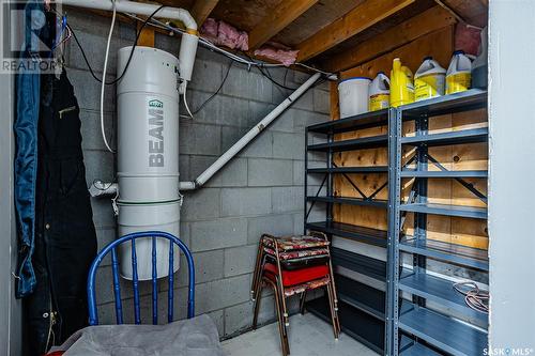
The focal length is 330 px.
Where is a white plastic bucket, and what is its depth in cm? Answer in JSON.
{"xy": [144, 245], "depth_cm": 150.5}
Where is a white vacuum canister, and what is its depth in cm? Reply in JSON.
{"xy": [149, 156], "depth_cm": 148.5}
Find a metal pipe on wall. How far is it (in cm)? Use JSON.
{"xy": [248, 137], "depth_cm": 206.2}
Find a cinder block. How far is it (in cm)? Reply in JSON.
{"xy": [217, 108], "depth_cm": 206.1}
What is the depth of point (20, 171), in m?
1.167
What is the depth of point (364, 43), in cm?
227.8
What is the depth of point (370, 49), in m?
2.250
